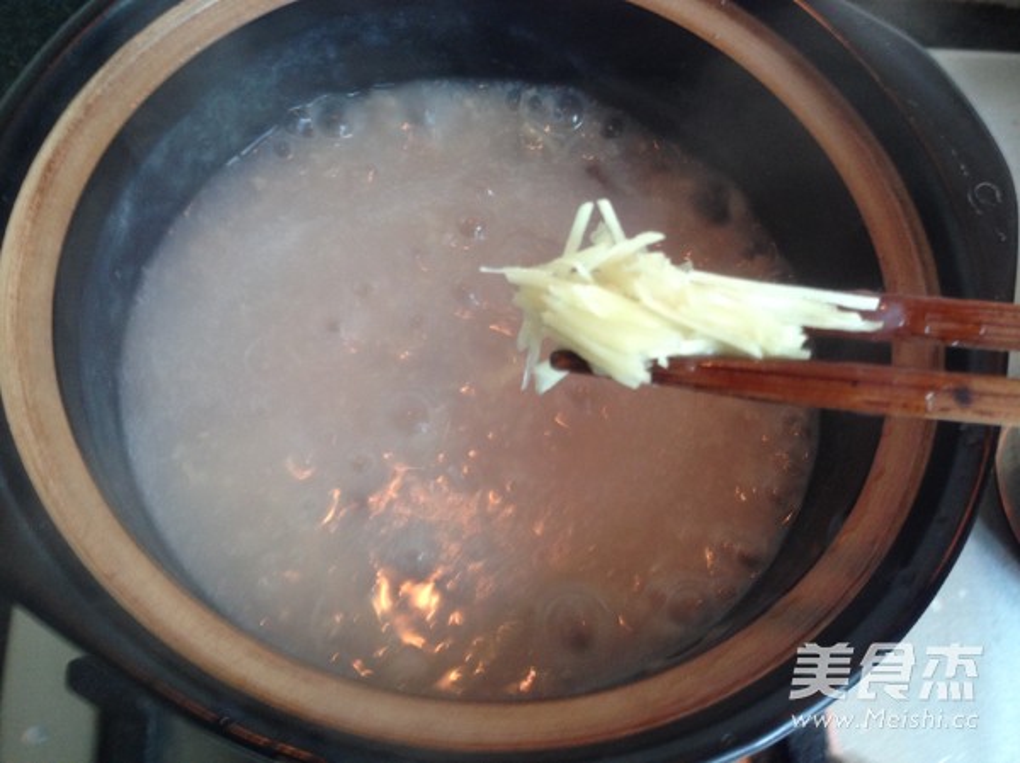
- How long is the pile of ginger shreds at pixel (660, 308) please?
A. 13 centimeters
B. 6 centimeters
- B
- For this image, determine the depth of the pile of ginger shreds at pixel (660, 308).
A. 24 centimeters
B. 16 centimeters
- A
